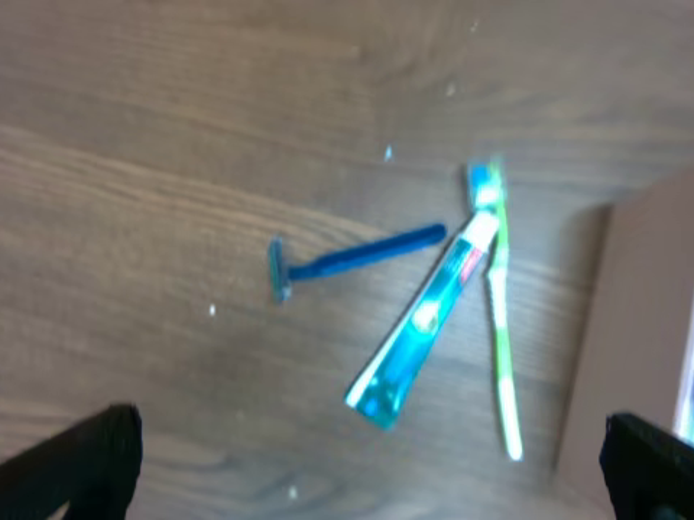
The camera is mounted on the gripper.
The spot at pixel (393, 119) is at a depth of 12.6 inches.
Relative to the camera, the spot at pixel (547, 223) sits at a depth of 12.1 inches.
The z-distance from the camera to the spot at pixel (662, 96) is 12.4 inches.
